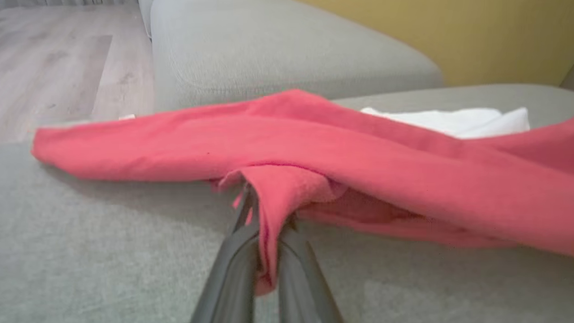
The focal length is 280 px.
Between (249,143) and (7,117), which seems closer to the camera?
(249,143)

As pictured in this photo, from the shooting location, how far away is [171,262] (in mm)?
122

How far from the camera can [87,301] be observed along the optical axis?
103 mm

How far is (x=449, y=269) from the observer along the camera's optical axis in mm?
133

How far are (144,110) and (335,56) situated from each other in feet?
2.546

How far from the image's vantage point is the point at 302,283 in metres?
0.064

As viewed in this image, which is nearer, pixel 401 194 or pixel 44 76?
pixel 401 194

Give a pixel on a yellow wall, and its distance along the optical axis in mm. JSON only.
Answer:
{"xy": [410, 3], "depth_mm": 707}

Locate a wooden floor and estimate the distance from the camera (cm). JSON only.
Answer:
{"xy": [15, 65], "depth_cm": 123.4}

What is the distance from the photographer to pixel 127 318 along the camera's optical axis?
100mm

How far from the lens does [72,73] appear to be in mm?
1205

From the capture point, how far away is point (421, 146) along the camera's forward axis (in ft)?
0.499

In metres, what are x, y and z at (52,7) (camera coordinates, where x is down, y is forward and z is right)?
(-1.476, 2.395, -2.221)

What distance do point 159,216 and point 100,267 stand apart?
0.036m

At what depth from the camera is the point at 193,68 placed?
0.446 m

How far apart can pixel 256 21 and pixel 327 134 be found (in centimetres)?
57.1

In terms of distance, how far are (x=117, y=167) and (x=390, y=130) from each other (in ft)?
0.502

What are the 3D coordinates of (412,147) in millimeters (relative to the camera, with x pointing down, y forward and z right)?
(-7, 152, 66)

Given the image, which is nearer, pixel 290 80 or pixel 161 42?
pixel 290 80
